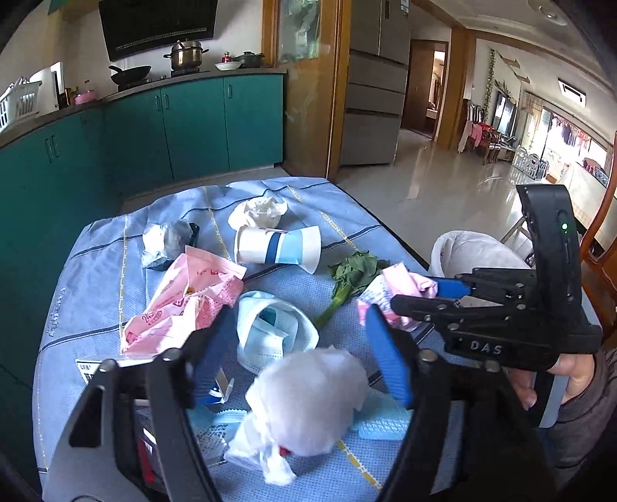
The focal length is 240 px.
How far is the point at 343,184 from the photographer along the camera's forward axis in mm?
1652

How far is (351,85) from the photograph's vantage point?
1414mm

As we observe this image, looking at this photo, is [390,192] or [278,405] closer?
[278,405]

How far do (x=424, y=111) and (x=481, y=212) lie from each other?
147.61 inches

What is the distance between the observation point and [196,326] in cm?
17.0

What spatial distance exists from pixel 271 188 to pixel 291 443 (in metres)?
0.395

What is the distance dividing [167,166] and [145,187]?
231 millimetres

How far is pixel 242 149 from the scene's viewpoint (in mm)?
1584

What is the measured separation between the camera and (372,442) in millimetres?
133

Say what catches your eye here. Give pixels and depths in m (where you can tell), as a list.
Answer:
- wilted green leaf (350, 275): 0.247 m
- blue cloth-covered table (96, 308)
- big pink packet (184, 301): 0.194 m
- grey wad (165, 243): 0.246 m
- paper cup (277, 246): 0.231 m
- blue face mask (270, 329): 0.175 m

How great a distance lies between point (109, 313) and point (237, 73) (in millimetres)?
1603

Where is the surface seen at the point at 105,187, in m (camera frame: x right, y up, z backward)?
(-1.168, 0.370, -1.033)

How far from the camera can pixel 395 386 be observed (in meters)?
0.070

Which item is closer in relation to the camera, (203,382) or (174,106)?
(203,382)

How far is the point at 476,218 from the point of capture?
146.1 cm

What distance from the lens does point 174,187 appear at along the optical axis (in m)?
1.498

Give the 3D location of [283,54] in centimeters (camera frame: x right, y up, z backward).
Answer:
(-11.6, 143.9, -131.9)

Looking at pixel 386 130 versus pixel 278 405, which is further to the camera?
pixel 386 130
